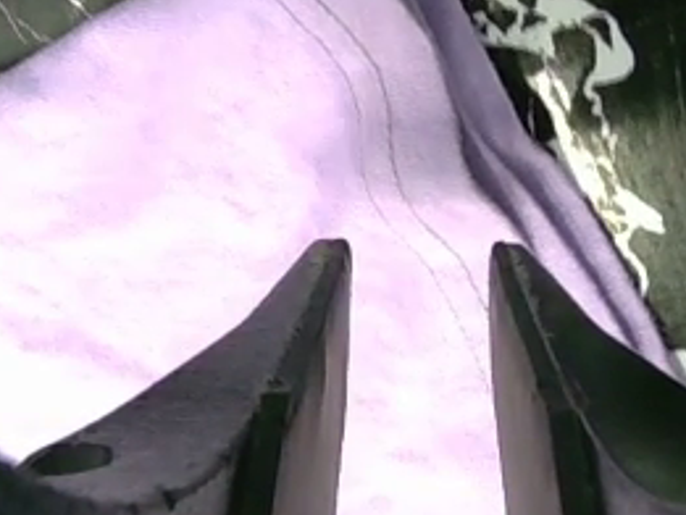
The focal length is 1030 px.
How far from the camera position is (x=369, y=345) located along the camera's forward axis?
0.661 ft

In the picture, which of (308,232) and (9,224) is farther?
(9,224)

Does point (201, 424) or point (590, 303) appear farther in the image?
point (590, 303)

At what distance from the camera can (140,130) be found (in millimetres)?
186

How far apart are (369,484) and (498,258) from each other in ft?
0.352

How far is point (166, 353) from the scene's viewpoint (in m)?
0.234

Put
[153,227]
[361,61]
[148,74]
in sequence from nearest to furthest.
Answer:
[361,61]
[148,74]
[153,227]

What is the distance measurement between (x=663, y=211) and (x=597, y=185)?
0.44 inches

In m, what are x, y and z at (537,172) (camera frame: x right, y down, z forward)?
(0.031, -0.014, 0.162)

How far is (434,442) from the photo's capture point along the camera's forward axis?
214mm

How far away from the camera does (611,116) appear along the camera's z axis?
0.504ft

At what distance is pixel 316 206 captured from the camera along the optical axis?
0.601 ft

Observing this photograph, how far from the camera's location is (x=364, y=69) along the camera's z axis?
157 millimetres

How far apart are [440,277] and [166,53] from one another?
61mm

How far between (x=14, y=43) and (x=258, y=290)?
6.6cm

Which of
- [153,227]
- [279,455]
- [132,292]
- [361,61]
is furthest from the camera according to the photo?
[132,292]

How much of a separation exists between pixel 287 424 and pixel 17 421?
0.671 ft

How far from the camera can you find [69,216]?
211 mm

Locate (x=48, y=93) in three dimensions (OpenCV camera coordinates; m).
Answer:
(-0.054, -0.030, 0.191)

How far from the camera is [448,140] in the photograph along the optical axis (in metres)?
0.161

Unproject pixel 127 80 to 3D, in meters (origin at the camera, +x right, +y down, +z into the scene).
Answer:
(-0.037, -0.031, 0.180)

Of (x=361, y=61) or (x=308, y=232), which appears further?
(x=308, y=232)

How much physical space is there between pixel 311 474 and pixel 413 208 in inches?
3.13
